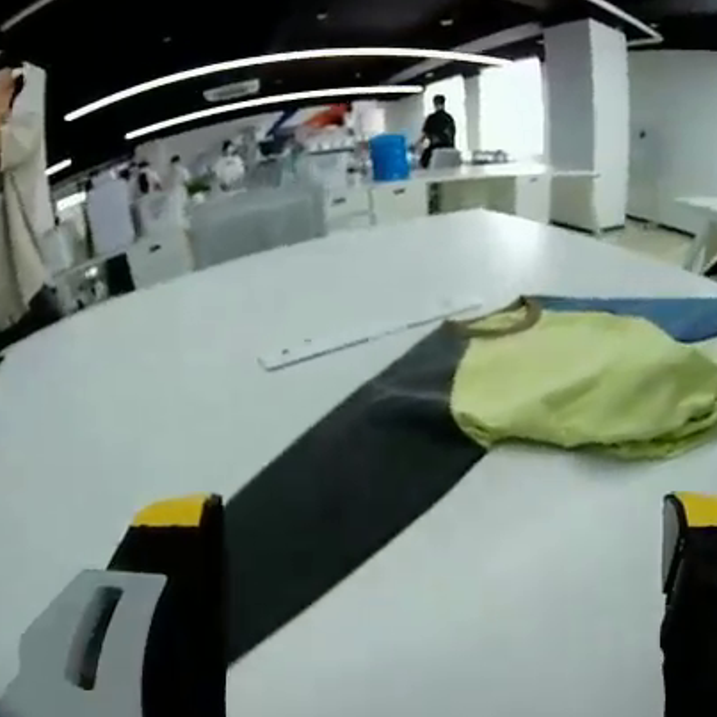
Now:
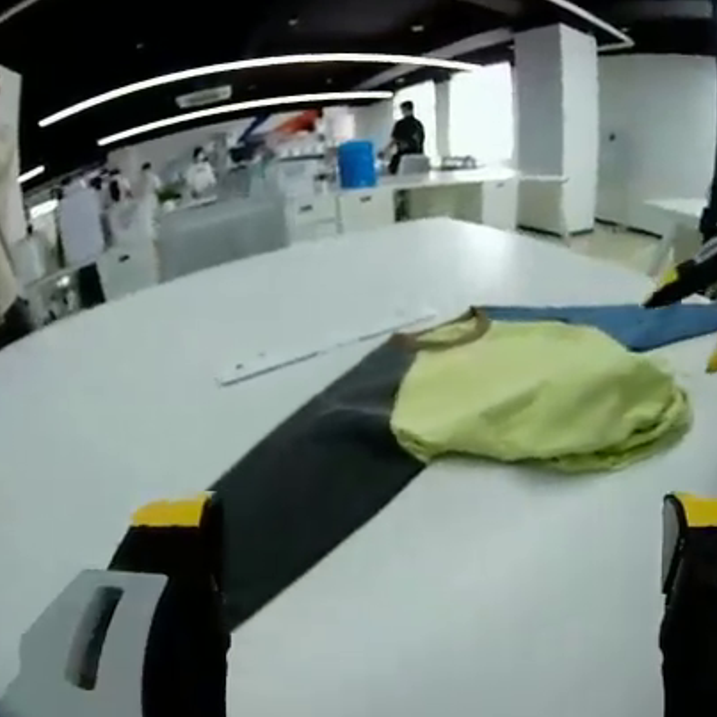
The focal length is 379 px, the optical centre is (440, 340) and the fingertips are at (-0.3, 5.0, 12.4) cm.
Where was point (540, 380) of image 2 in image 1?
[600, 367]
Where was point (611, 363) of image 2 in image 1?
[664, 353]
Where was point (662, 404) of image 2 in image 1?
[714, 394]
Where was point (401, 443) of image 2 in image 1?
[462, 429]
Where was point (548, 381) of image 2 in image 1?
[609, 368]
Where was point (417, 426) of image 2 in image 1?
[479, 411]
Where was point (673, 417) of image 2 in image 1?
out of view
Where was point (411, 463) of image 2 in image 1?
[473, 448]
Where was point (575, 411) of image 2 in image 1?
[633, 399]
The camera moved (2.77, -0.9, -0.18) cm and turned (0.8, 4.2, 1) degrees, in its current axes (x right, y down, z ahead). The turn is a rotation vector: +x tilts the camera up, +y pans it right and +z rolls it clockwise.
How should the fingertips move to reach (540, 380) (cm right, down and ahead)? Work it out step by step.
Same point in image 1: (600, 367)
Lens distortion: too large to triangulate
Estimated depth ≈ 30.7 cm
Right of the camera ≈ 8.4 cm
Down from the camera ≈ 3.3 cm
Offset = (right, down, depth) − fingertips = (8.4, 3.3, 30.7) − (-0.3, 5.0, 12.4) = (8.7, -1.7, 18.3) cm
Between the fingers? no
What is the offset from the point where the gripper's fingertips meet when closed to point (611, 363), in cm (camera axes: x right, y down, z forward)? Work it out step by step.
Same point in image 1: (664, 353)
Lens distortion: too large to triangulate
Estimated depth ≈ 29.4 cm
Right of the camera ≈ 14.3 cm
Down from the camera ≈ 1.9 cm
Offset = (right, down, depth) − fingertips = (14.3, 1.9, 29.4) − (-0.3, 5.0, 12.4) = (14.6, -3.1, 17.0) cm
Between the fingers? no
